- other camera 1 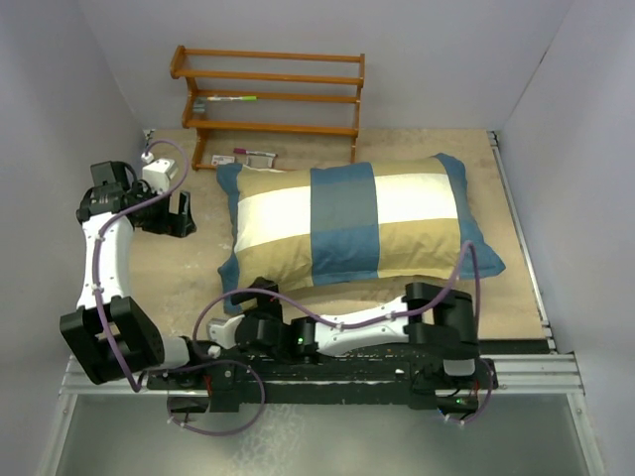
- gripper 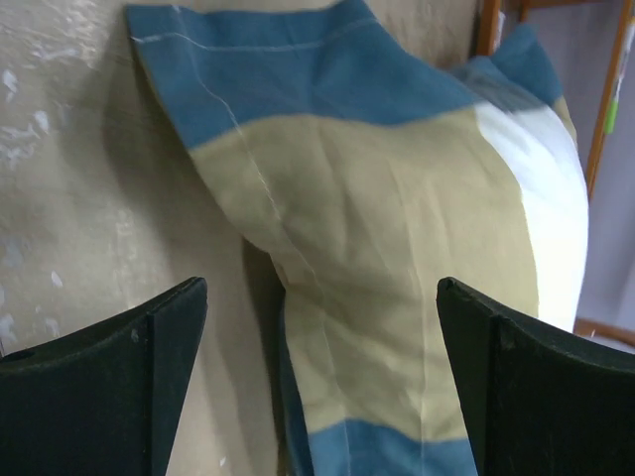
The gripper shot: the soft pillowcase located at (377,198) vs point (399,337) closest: the soft pillowcase located at (377,198)
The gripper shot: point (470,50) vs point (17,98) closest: point (17,98)
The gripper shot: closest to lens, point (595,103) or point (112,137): point (112,137)
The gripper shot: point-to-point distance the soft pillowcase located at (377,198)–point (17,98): 0.140 m
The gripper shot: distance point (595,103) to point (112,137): 0.637 m
